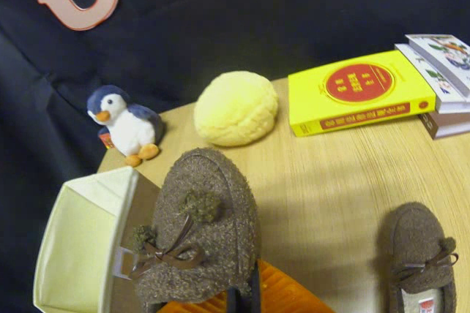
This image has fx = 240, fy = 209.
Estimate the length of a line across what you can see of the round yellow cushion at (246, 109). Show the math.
True size ≈ 15.2 cm
Opposite edges: (193, 109), (278, 109)
Apparent size = 278 - 193 = 85 px
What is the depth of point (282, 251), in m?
0.317
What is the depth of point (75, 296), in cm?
26.9
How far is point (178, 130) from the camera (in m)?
0.569
